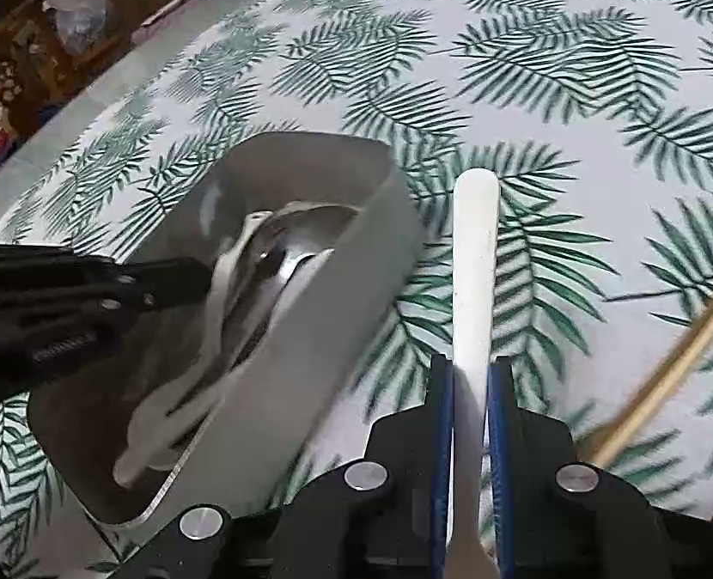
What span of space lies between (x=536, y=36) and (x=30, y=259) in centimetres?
38.8

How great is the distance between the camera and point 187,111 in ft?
1.71

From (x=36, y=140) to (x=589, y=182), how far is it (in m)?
0.86

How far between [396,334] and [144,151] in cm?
37.9

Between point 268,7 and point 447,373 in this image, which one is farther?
point 268,7

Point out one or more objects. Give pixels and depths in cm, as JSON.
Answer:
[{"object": "white plastic fork", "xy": [472, 283], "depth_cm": 13.0}, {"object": "leaf-print table", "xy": [644, 94], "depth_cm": 28.2}]

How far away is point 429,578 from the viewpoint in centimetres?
6.8

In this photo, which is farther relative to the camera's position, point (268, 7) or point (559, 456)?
point (268, 7)

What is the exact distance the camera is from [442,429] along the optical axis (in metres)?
0.09

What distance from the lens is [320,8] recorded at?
604 millimetres

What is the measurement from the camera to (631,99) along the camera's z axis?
284mm

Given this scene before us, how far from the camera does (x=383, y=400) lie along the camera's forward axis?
0.22 m

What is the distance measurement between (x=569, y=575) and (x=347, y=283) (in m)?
0.16

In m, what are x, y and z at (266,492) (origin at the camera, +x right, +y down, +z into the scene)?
(-0.040, 0.083, 0.207)

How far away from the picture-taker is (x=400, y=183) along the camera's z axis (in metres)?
0.23

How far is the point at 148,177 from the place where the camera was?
45.1 cm

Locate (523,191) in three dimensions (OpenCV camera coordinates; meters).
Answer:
(0.088, -0.052, 0.268)

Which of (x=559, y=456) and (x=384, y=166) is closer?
(x=559, y=456)
